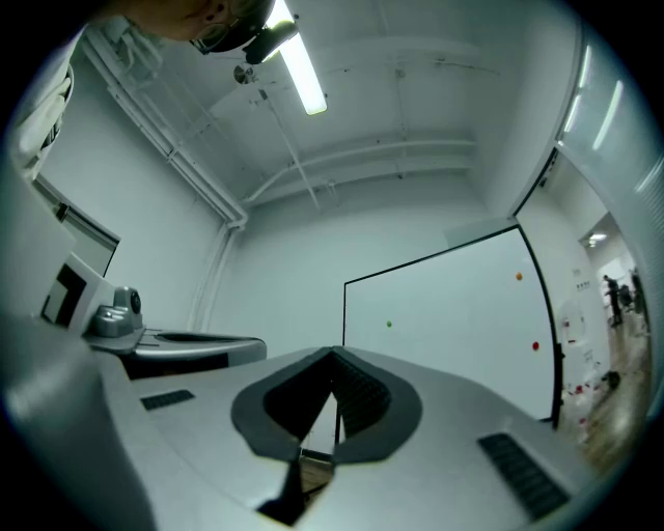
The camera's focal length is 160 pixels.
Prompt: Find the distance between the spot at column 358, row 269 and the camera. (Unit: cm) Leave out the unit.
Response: 177.3

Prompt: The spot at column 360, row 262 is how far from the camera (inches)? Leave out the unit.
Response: 71.0

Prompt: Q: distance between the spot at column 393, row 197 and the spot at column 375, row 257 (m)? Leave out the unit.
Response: 1.074

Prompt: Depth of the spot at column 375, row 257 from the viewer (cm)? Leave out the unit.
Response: 178.2

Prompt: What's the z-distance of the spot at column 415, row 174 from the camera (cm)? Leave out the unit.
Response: 227.6

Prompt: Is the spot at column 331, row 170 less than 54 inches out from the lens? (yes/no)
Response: no

